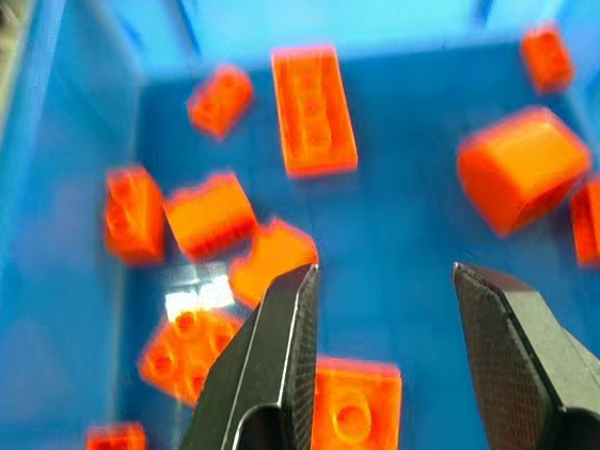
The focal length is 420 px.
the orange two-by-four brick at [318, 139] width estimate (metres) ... 0.032
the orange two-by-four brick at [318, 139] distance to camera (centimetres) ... 19.7
